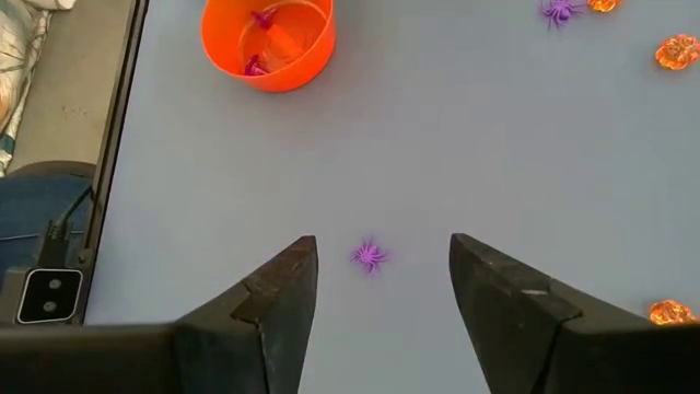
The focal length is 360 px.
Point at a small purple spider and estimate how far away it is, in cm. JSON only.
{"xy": [370, 255], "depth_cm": 27.3}
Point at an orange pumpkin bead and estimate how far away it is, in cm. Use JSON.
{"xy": [679, 49], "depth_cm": 24.5}
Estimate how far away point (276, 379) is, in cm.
6.7
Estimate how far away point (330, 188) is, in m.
0.29
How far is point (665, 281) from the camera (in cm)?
22.4
